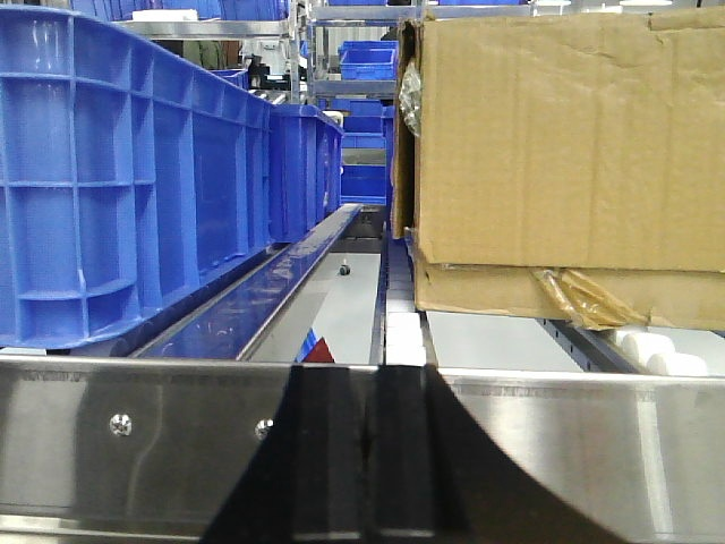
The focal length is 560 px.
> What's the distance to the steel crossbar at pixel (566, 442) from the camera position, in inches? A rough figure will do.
9in
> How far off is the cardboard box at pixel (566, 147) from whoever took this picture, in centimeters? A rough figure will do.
36cm
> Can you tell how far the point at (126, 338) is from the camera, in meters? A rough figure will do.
0.31m
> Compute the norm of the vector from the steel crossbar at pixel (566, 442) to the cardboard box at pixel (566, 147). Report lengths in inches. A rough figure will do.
8in
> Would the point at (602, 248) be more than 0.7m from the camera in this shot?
no
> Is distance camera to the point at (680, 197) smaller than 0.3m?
no
